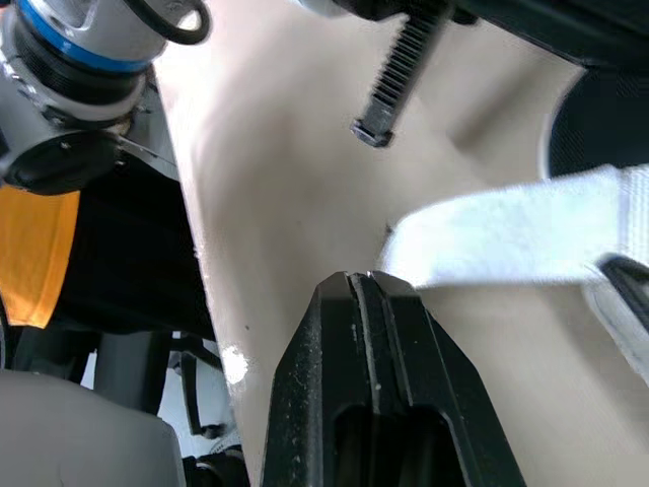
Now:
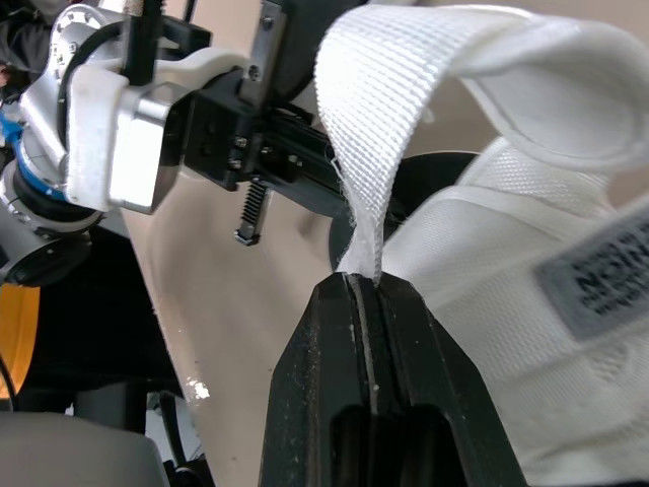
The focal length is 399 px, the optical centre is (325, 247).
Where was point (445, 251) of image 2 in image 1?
out of view
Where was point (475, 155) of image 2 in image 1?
out of view
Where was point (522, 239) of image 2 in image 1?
out of view
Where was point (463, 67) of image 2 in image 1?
out of view
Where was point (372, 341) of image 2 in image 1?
on the gripper
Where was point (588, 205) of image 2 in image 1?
out of view
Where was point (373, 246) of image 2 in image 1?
moved
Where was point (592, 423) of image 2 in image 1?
out of view
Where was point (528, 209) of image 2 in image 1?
out of view
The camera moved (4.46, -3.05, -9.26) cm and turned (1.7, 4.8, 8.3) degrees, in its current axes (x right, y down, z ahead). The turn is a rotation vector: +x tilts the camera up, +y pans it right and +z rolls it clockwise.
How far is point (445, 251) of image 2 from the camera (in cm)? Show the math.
Same point in image 1: out of view, so can't triangulate
Depth ≈ 12.0 cm
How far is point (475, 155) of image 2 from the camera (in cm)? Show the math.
Same point in image 1: out of view, so can't triangulate
Depth ≈ 14.3 cm
